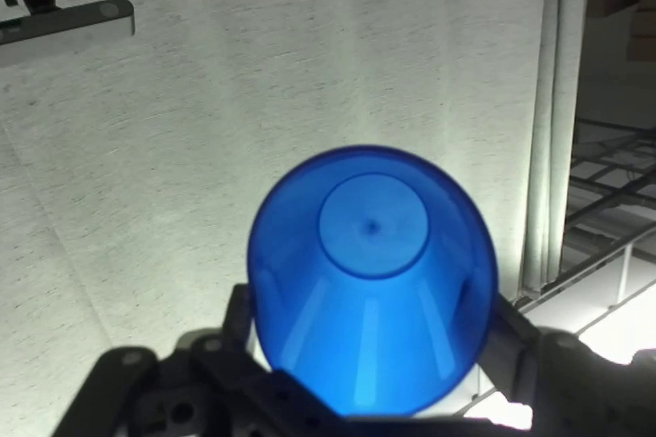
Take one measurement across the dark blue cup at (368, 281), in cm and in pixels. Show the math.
Actual size ~ 7.3 cm
Opposite edges: (249, 281), (497, 281)
Size in the image = 497 - 249 = 248 px
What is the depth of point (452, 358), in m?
0.151
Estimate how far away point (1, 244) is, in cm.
97.0
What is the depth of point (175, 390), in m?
0.113
